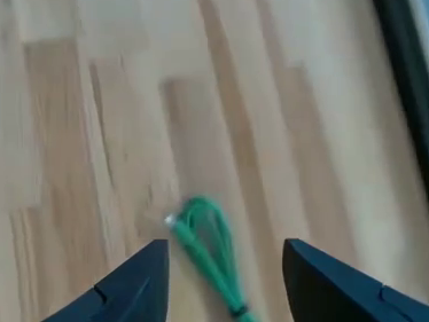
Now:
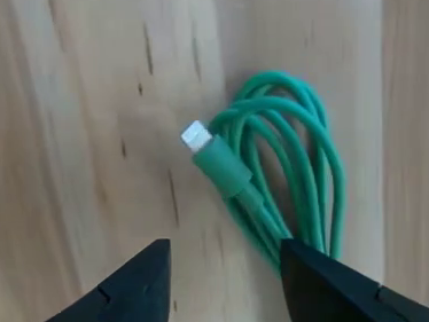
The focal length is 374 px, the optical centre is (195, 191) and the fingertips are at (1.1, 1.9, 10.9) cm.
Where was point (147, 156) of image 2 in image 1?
[149, 235]
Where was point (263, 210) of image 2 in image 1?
[203, 254]
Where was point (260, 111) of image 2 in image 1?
[197, 209]
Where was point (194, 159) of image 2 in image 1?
[172, 231]
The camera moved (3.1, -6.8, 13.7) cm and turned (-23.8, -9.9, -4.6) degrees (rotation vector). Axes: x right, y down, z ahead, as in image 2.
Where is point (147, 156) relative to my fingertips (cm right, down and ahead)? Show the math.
In image 1: (149, 235)
Lens distortion: small
Without the rotation = (149, 235) rotated by (23.8, 9.9, 4.6) degrees = (217, 75)
Disparity in y = 75 - 156 = -81 px
Pixels from centre = 75 - 191 = -116 px
Depth = (focal length × move down - pixels from centre × move ahead) / disparity = (374 × (-6.8) - (-116) × 13.7) / (-81) = (-2543.2 - (-1589.2)) / (-81) = -954 / (-81) = 11.8 cm
Right of the camera = (x - centre x) × depth / focal length = (147 - 195) × 11.8 / 374 = -1.5 cm
Down from the camera = (y - centre y) × depth / focal length = (156 - 191) × 11.8 / 374 = -1.1 cm
From the fingertips = (right, down, depth) - fingertips = (-1.5, -1.1, 11.8) - (1.1, 1.9, 10.9) = (-2.6, -3.0, 0.9) cm
If I closed now, would that point be between the fingertips? no
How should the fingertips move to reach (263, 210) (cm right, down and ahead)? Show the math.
In image 1: (203, 254)
Lens distortion: small
Without the rotation = (203, 254) rotated by (23.8, 9.9, 4.6) degrees = (271, 99)
Disparity in y = 99 - 210 = -111 px
Pixels from centre = 99 - 191 = -92 px
Depth = (focal length × move down - pixels from centre × move ahead) / disparity = (374 × (-6.8) - (-92) × 13.7) / (-111) = (-2543.2 - (-1260.4)) / (-111) = -1282.8 / (-111) = 11.6 cm
Right of the camera = (x - centre x) × depth / focal length = (263 - 195) × 11.6 / 374 = 2.1 cm
Down from the camera = (y - centre y) × depth / focal length = (210 - 191) × 11.6 / 374 = 0.6 cm
From the fingertips = (right, down, depth) - fingertips = (2.1, 0.6, 11.6) - (1.1, 1.9, 10.9) = (1.0, -1.3, 0.7) cm
If I closed now, would that point be between the fingertips? maybe
